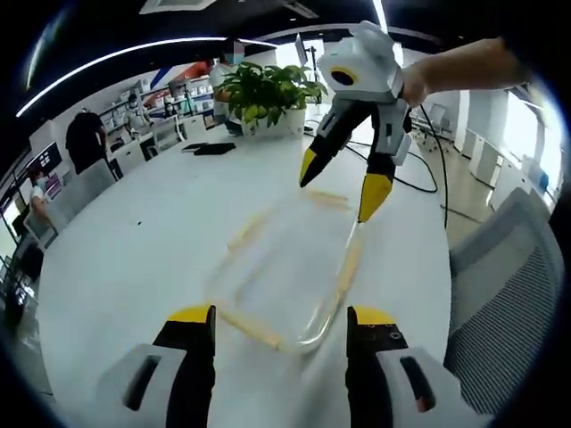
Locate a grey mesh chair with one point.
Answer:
(508,294)

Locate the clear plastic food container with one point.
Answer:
[285,267]

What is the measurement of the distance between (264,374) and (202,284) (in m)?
0.14

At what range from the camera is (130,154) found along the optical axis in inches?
79.69

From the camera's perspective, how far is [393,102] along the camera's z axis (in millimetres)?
131

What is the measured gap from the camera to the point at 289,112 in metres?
0.60

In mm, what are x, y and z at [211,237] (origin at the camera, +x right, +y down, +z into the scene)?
(-116, 27, 291)

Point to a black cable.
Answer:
[431,191]

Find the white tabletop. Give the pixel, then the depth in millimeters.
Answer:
(134,241), 299 millimeters

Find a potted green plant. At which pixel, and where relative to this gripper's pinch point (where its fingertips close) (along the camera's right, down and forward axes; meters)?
(268, 94), offset (-0.046, -0.486, 0.417)

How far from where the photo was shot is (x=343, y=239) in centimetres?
26.5

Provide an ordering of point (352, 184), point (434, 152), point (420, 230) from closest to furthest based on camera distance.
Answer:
point (420, 230) < point (352, 184) < point (434, 152)

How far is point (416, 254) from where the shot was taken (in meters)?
0.23

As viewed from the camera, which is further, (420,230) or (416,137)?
(416,137)

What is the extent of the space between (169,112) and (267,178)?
481.0cm

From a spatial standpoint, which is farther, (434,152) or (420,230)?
(434,152)

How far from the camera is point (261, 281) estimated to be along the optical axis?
22.4 centimetres

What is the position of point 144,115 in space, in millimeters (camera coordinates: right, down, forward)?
(-2506, -1916, 2323)

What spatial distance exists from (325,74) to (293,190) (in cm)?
25.1

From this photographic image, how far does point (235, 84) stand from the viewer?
20.60 inches

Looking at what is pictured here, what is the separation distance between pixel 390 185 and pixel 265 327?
18.7 centimetres

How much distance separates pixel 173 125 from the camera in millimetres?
2489
